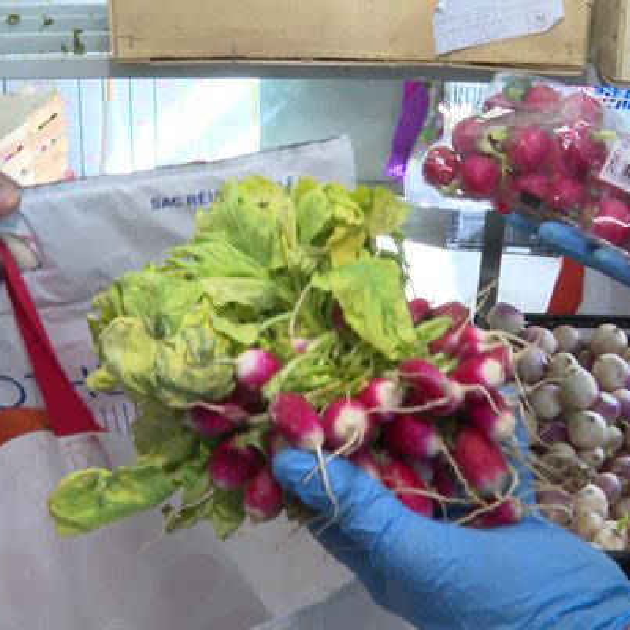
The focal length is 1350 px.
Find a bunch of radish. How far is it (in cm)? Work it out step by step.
Location: (381, 426)
Edge pixels: (189, 426), (514, 419)
Apparent span = sqrt((514 - 189)^2 + (426 - 419)^2) = 325 px
True span: about 17.0 cm
Depth = focal length * true span / apparent span = 1350 * 17.0 / 325 = 70.6 cm
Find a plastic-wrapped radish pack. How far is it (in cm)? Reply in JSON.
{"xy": [572, 169], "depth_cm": 91.5}
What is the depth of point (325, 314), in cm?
73.5
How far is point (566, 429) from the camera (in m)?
0.969
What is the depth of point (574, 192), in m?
0.909
